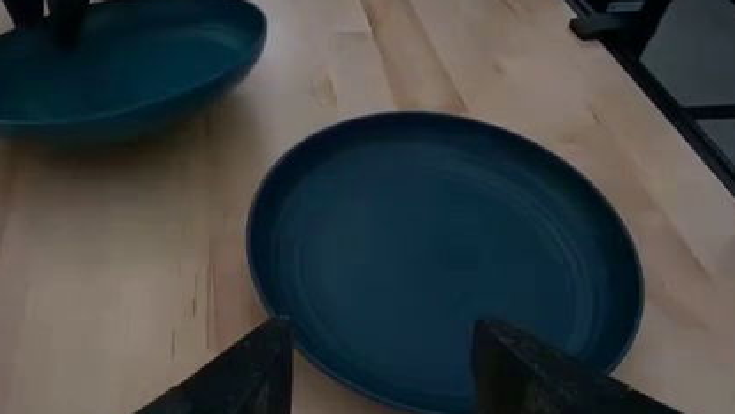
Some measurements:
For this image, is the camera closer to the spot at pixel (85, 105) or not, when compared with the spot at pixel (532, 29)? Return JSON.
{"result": true}
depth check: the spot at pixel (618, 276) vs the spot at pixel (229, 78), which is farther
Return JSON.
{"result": "spot at pixel (229, 78)"}
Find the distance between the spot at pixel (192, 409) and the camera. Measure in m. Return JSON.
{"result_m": 0.066}
